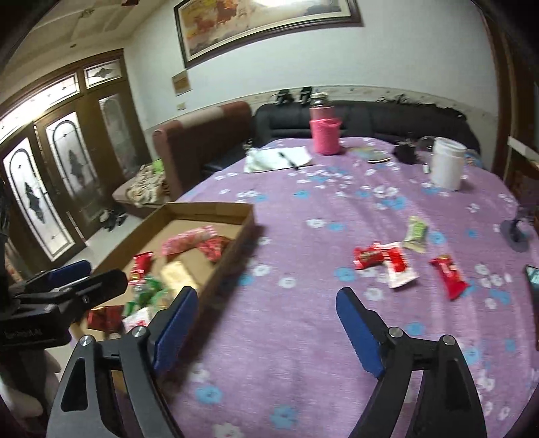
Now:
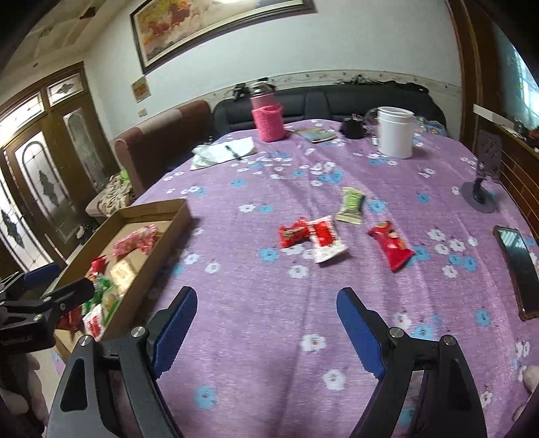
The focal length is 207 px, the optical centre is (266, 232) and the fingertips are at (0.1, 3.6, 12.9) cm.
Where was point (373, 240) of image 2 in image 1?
[434, 269]
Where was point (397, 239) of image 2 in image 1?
[455, 271]
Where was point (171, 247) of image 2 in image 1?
[238, 255]
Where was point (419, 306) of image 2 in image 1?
[469, 332]
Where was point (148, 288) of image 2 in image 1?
[212, 298]
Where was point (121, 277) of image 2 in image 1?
[176, 281]
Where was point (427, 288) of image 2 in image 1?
[476, 317]
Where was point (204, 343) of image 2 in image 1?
[284, 361]
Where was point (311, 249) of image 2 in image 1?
[384, 274]
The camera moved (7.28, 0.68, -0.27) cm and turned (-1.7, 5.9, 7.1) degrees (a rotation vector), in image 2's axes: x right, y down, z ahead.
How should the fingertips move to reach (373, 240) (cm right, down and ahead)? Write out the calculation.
Match in image 1: (434, 269)
Lens distortion: too large to triangulate
Depth ≈ 22.6 cm
Right of the camera ≈ 12.8 cm
Down from the camera ≈ 0.9 cm
From the fingertips = (right, down, depth) - fingertips = (12.8, 0.9, 22.6) - (0.1, 3.6, 12.9) = (12.7, -2.7, 9.7) cm
Between the fingers? no
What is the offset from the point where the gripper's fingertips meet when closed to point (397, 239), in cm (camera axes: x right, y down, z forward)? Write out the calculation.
Match in image 1: (455, 271)
Lens distortion: too large to triangulate
Depth ≈ 19.7 cm
Right of the camera ≈ 14.5 cm
Down from the camera ≈ 0.7 cm
From the fingertips = (right, down, depth) - fingertips = (14.5, 0.7, 19.7) - (0.1, 3.6, 12.9) = (14.4, -2.9, 6.8) cm
Between the fingers? no
